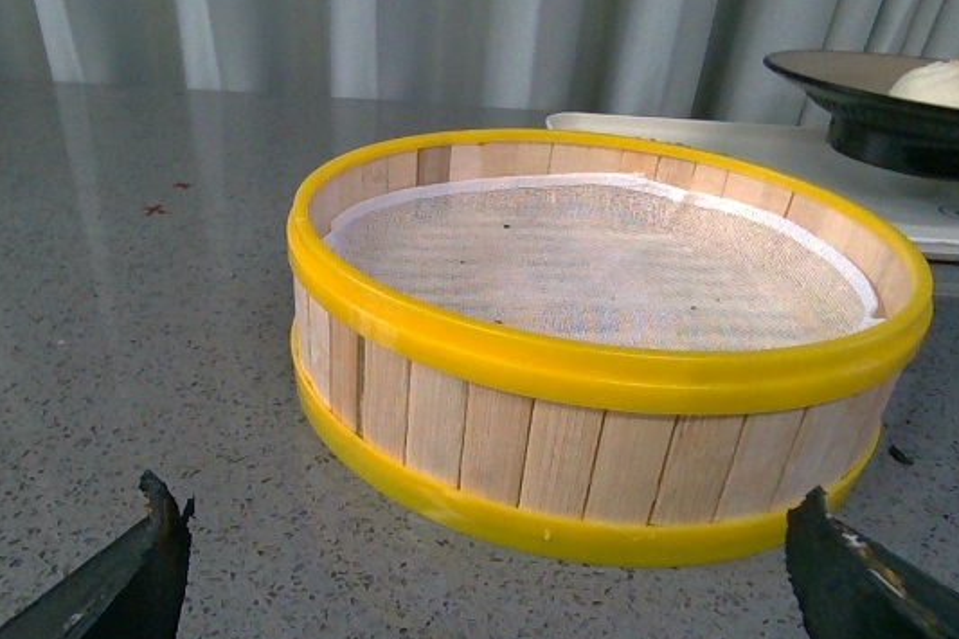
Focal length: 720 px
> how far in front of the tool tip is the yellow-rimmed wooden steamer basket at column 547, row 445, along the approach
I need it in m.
Roughly 0.074m ahead of the tips.
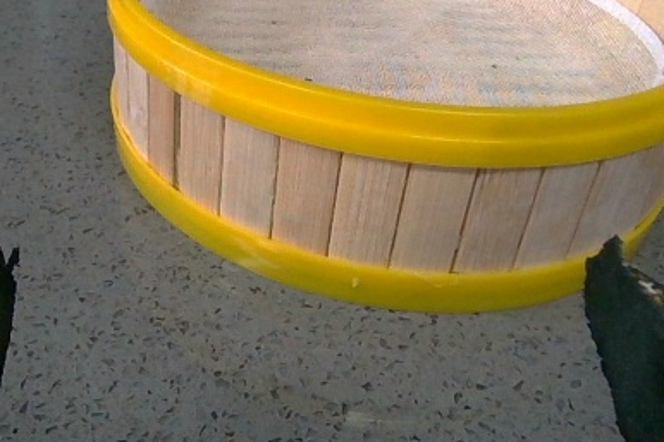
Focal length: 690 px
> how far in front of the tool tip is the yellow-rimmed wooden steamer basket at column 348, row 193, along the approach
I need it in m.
Roughly 0.075m ahead of the tips.
